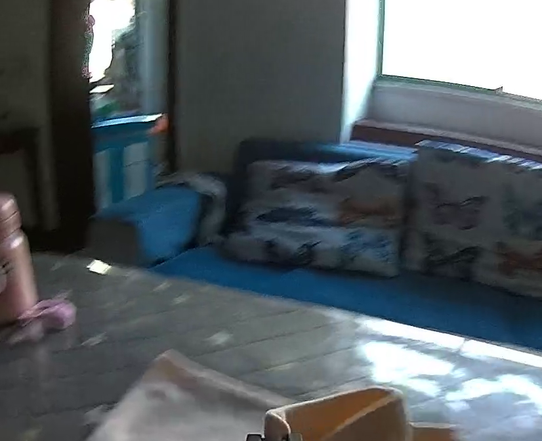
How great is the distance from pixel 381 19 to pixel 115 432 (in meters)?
2.589

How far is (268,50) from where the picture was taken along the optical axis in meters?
2.006

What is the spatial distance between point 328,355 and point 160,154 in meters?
3.614

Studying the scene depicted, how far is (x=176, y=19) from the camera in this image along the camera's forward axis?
211.0cm

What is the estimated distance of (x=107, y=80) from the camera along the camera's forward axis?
147.21 inches

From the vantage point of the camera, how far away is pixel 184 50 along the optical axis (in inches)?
84.37

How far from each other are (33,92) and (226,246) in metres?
1.648

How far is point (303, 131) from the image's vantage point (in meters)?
2.035

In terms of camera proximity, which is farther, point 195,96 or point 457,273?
point 195,96

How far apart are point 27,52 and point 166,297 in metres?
2.480

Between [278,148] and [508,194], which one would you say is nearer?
[508,194]

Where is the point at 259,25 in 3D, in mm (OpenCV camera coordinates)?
(-49, -851, 1991)

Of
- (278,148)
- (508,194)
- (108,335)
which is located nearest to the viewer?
(108,335)

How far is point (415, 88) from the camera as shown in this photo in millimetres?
2386

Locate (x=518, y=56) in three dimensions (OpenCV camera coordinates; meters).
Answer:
(1.270, -0.927, 2.243)

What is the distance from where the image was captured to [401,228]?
5.639 ft

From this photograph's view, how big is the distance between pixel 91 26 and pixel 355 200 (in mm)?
1858

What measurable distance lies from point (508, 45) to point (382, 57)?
686mm

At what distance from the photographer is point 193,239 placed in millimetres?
1763

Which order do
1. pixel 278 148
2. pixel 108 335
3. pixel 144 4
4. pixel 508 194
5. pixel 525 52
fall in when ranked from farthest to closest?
pixel 144 4 > pixel 525 52 > pixel 278 148 > pixel 508 194 > pixel 108 335

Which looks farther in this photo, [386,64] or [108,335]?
[386,64]

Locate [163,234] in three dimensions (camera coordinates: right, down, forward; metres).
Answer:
(-0.350, 0.039, 1.573)

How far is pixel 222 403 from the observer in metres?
0.397
